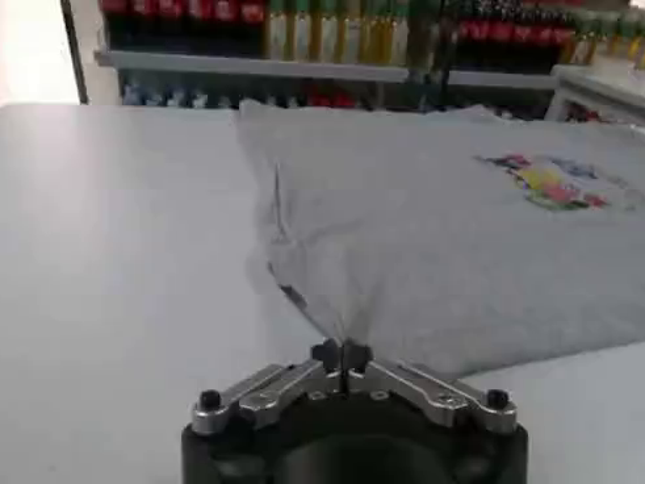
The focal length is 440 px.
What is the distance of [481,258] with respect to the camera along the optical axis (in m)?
0.300

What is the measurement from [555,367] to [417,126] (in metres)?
0.345

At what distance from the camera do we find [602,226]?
1.153 feet

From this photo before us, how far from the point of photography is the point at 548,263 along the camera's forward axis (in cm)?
30.4

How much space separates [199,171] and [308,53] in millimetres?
1014

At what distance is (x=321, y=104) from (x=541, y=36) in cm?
68.3

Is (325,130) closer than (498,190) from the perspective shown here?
No

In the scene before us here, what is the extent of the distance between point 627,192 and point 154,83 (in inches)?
47.80

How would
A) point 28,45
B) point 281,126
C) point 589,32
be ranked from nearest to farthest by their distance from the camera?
point 281,126 < point 589,32 < point 28,45

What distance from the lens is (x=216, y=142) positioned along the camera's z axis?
1.377 feet

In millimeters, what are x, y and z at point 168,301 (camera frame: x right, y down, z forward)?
(-85, 33, 237)

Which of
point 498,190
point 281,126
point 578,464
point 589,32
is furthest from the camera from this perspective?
point 589,32

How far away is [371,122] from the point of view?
505mm

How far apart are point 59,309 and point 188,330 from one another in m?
0.070

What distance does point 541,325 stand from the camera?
24.8 cm

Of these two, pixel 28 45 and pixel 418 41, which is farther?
pixel 28 45

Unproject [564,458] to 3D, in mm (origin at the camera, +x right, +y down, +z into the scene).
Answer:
(102, 91, 182)

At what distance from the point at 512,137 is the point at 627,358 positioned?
339 mm

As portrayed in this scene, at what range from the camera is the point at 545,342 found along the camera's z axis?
236mm

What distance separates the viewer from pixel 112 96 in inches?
48.81

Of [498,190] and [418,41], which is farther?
[418,41]

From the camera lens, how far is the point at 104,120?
441 millimetres

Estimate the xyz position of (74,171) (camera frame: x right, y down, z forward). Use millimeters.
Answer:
(-202, -57, 347)
